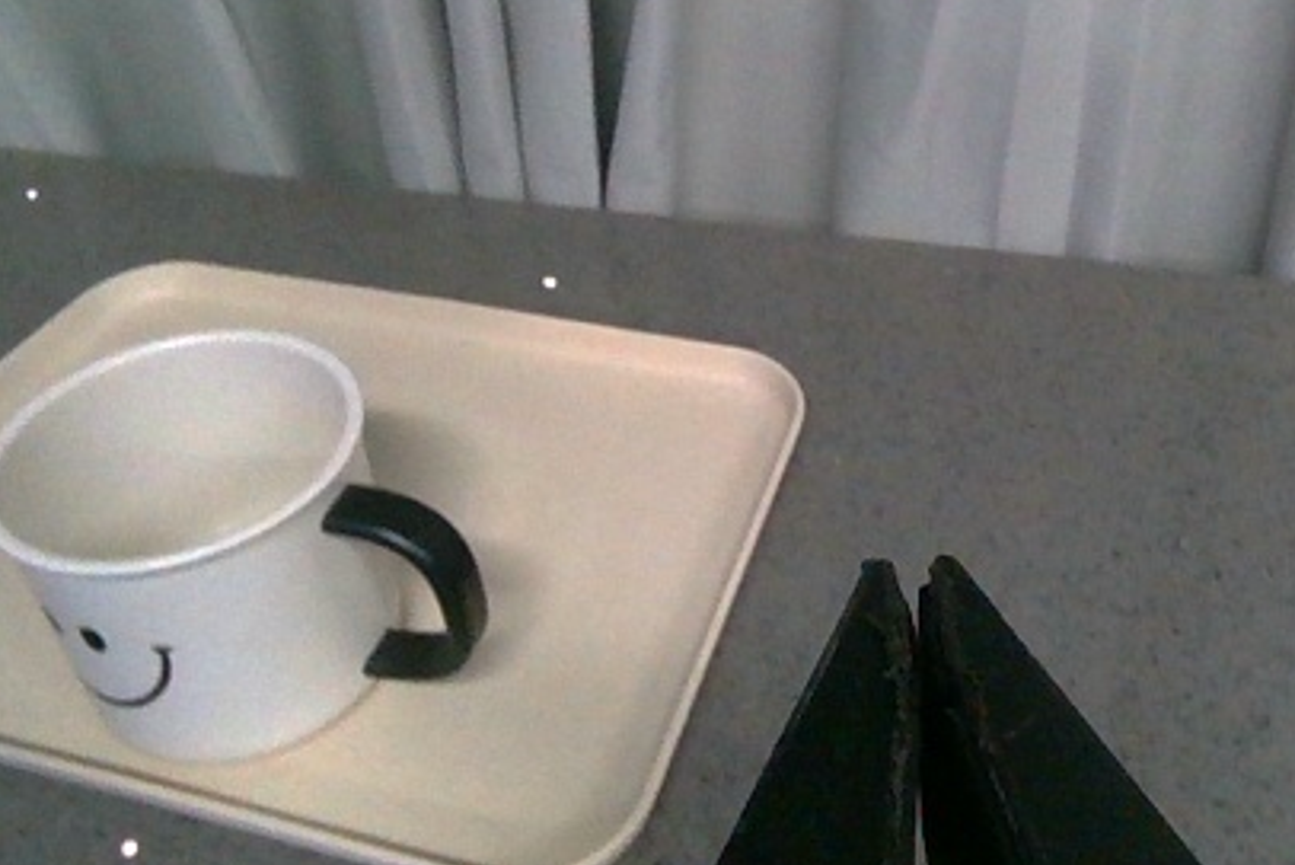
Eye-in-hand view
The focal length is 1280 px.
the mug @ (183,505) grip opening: 8.3 centimetres.
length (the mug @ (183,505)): 11.7 centimetres.
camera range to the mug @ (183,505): 36.8 centimetres.
